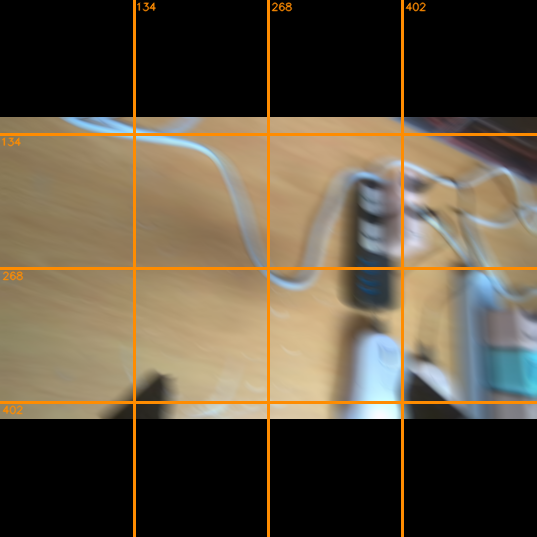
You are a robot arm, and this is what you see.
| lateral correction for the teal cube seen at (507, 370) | right |
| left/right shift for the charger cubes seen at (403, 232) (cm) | right 12.9 |
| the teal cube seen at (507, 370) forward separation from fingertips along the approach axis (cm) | 10.5 |
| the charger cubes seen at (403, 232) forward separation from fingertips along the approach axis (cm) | 16.7 |
